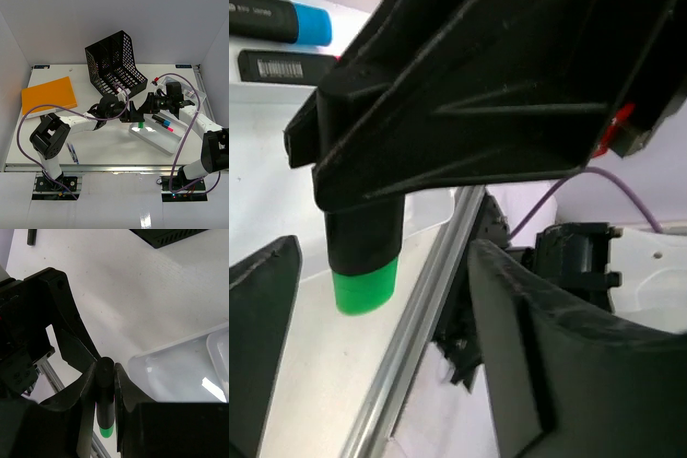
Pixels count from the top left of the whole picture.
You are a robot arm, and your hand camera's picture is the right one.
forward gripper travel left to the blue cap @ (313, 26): 0.186 m
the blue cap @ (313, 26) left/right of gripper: left
